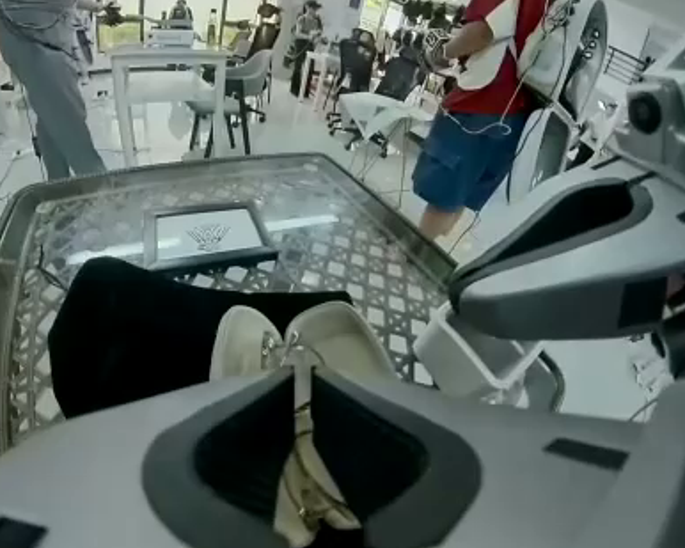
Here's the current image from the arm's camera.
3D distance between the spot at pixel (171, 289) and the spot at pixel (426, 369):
27.3 cm.
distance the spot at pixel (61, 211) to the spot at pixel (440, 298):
56.7 cm.
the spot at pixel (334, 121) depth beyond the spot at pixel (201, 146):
108.7 cm.
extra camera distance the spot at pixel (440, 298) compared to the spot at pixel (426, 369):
8.3 cm.
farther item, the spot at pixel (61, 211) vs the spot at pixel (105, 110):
The spot at pixel (105, 110).
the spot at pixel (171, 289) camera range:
21.3 cm.
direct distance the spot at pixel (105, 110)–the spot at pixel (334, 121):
270.0 cm.
